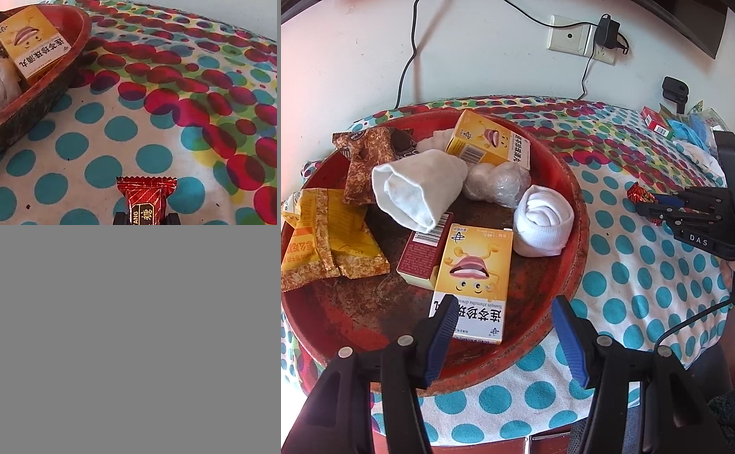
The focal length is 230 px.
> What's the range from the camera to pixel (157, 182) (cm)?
12.1 cm.
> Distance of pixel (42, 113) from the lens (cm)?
18.5 cm.
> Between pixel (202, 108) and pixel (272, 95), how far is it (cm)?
8.4 cm.
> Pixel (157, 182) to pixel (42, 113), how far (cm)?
11.7 cm.
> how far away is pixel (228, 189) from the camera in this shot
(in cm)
13.6 cm.
